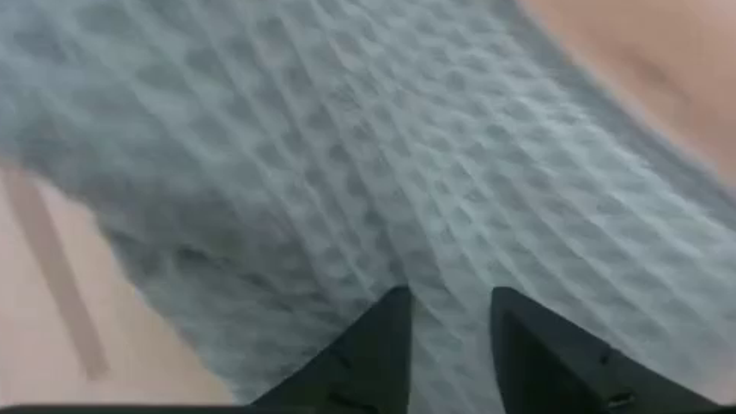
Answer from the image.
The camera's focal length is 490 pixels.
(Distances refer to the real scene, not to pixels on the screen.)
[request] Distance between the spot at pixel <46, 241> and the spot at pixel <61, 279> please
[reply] About 0.019 m.
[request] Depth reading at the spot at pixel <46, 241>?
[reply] It's 0.192 m away.
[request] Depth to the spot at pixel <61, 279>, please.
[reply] Looks like 0.183 m.
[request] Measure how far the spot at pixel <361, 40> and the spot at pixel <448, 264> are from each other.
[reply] Close to 0.077 m.
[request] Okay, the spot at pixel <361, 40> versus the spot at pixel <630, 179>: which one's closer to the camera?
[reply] The spot at pixel <630, 179>.
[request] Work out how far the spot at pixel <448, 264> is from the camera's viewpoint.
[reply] It's about 0.136 m away.
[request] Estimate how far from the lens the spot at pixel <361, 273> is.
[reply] The camera is 0.141 m from the spot at pixel <361, 273>.
